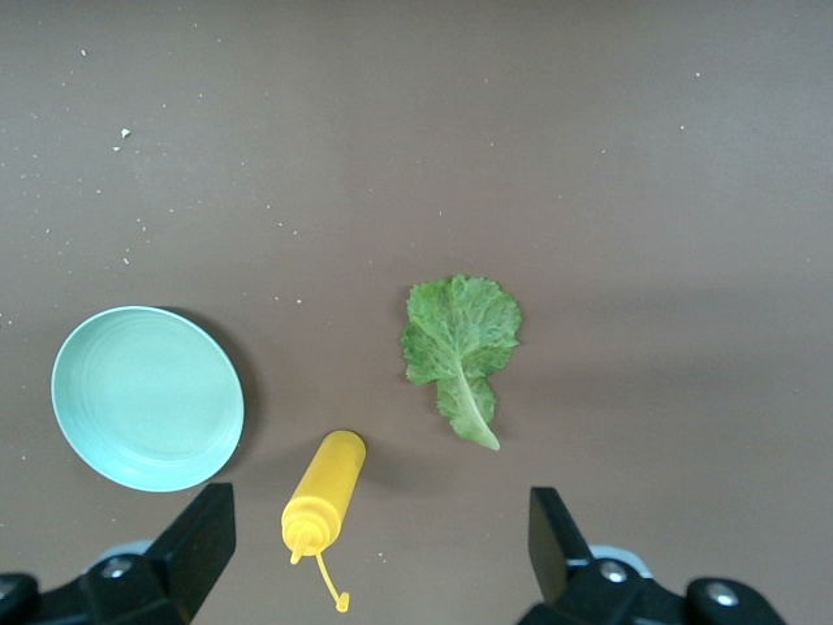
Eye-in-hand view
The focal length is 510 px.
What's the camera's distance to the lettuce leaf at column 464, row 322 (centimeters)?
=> Approx. 48.1 centimeters
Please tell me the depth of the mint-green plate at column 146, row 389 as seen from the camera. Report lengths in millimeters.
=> Approx. 525 millimeters
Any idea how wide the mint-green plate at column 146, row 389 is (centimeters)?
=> Approx. 19.9 centimeters
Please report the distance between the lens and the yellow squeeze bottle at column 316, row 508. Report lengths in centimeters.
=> Approx. 38.6 centimeters
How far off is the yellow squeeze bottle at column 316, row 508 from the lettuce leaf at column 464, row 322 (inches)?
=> Approx. 8.2 inches
